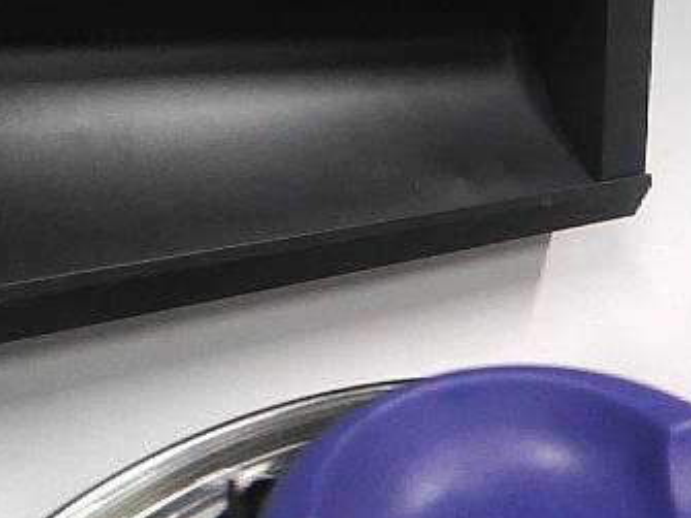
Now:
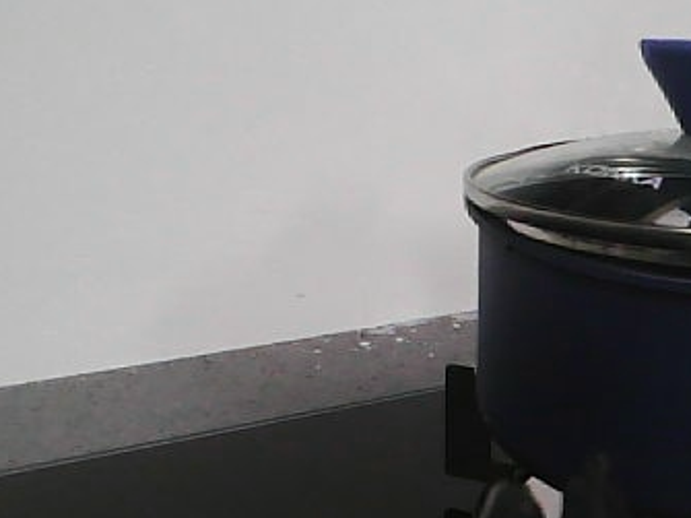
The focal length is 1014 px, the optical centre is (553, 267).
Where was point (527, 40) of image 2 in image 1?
hidden
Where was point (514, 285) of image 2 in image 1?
out of view
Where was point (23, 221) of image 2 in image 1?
out of view
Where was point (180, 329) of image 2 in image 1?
out of view
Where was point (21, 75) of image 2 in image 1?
out of view
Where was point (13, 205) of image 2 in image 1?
out of view
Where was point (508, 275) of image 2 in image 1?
out of view
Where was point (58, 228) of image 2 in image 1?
out of view
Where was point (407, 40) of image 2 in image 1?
out of view
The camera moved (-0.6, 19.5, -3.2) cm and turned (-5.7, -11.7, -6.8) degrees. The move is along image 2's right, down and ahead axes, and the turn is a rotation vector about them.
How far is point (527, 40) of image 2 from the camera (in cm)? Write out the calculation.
In image 1: hidden, so can't triangulate
Estimated depth ≈ 58.5 cm
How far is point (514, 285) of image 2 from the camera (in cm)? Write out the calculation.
In image 1: out of view, so can't triangulate
Estimated depth ≈ 31.3 cm
